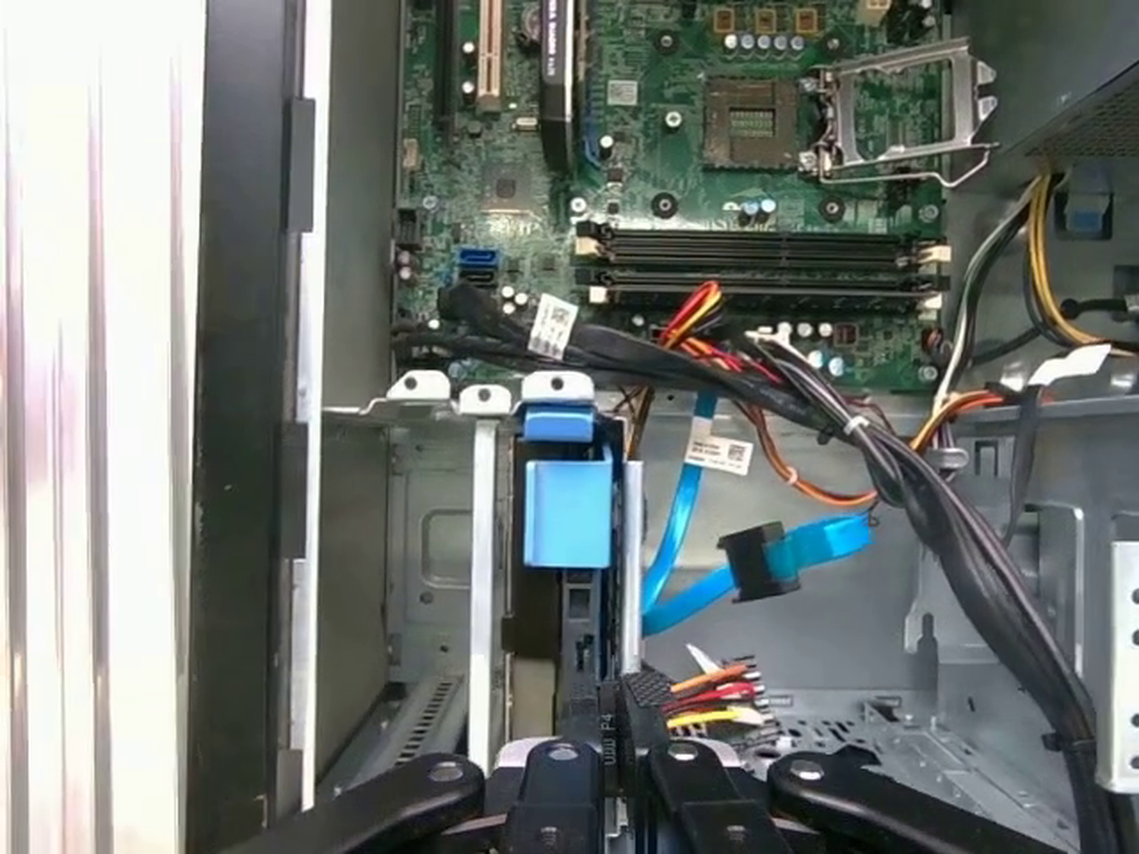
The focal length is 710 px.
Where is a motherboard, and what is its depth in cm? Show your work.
Pixel: (607, 155)
Opposite edges: (399, 192), (942, 195)
Size in the image = sqrt((942 - 399)**2 + (195 - 192)**2) = 543 px
Real size ~ 24.3 cm
Distance from the camera = focal length * real size / size in the image = 710 * 24.3 / 543 = 31.8 cm
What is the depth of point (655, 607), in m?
0.233
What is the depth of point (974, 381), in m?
0.323
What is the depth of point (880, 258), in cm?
30.8
